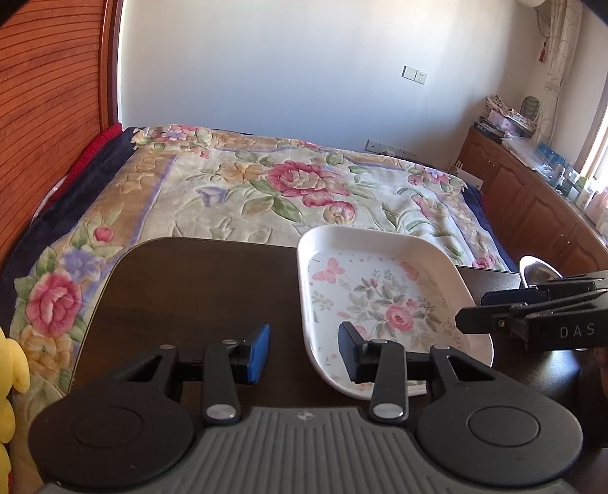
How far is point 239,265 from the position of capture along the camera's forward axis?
0.699 feet

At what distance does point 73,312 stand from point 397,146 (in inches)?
78.88

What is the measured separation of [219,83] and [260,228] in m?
1.341

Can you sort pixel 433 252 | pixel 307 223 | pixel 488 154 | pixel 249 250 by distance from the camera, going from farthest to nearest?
pixel 488 154 → pixel 307 223 → pixel 433 252 → pixel 249 250

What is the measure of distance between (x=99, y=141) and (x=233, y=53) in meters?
1.114

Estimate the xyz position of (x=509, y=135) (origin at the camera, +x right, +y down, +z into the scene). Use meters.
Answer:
(1.321, -0.843, 1.352)

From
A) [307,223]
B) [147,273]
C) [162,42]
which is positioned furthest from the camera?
[162,42]

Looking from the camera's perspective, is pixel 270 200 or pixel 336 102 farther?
pixel 336 102

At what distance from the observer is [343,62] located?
138.8 cm

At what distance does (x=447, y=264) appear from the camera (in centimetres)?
23.7

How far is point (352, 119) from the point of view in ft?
5.471

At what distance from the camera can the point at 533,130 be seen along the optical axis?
133.0cm

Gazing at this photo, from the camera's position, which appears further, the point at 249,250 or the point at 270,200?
the point at 270,200

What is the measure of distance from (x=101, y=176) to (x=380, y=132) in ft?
5.533

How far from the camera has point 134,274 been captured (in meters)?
0.184

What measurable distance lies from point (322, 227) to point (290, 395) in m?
0.133

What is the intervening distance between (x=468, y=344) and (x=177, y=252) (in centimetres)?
24.1

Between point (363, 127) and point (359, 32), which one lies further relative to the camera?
point (363, 127)

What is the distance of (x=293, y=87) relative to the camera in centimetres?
149.0

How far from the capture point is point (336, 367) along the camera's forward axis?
16.6 centimetres

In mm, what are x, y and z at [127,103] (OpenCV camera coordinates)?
(-1194, -1077, 1377)

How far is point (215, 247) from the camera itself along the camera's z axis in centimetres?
22.1

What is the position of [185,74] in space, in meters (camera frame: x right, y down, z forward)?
(-0.747, -1.171, 1.334)
